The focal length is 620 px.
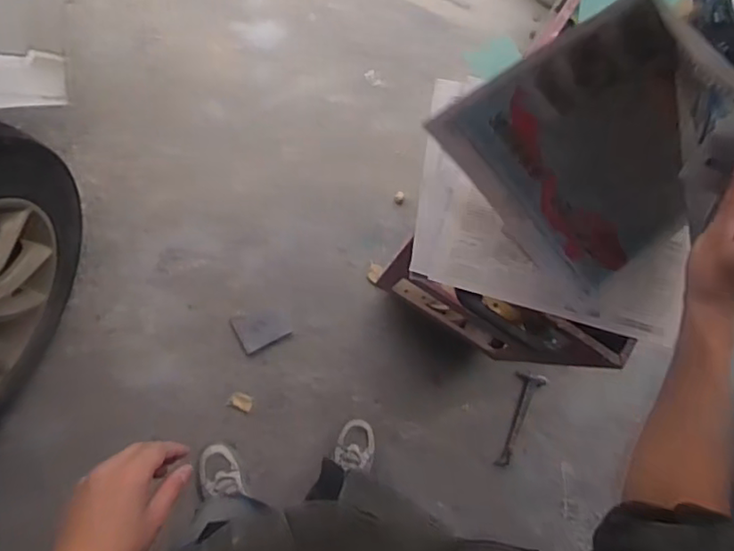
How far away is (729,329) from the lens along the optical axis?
19.69 inches

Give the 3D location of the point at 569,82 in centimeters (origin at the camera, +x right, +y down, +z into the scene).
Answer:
(22.1, -21.0, 66.4)

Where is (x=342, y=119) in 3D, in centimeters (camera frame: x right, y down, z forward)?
(-6.1, -39.4, 159.0)

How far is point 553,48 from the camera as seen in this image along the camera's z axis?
630 millimetres

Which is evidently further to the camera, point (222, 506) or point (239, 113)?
point (239, 113)

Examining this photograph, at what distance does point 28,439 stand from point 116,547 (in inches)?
42.45

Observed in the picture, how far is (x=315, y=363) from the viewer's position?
1551mm

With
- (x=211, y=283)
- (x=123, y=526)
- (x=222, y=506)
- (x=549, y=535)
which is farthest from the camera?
(x=211, y=283)

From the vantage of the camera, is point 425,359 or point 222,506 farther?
point 425,359

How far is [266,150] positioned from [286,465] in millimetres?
775

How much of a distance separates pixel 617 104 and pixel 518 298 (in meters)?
0.278

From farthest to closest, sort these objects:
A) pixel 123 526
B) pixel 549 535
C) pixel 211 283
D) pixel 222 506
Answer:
pixel 211 283
pixel 549 535
pixel 222 506
pixel 123 526

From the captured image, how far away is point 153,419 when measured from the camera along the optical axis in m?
1.479

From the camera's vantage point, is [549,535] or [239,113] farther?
[239,113]

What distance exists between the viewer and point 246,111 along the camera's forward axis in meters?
1.609

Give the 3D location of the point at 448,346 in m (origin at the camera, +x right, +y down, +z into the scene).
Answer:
(0.201, 0.174, 1.520)

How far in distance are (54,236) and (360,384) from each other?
2.437 feet

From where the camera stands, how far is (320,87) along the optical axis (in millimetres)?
1607

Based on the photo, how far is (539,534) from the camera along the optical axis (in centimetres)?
138.1

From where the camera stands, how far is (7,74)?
0.971 meters

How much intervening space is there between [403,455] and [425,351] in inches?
9.97

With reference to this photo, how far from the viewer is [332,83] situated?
1605 mm

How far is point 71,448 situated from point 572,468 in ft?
3.851
